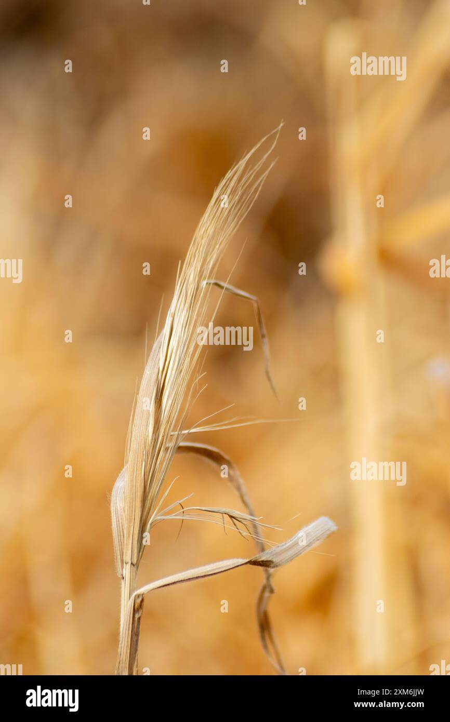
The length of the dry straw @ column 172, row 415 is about 0.200 meters.
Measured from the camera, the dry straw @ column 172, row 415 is 0.258 meters away.
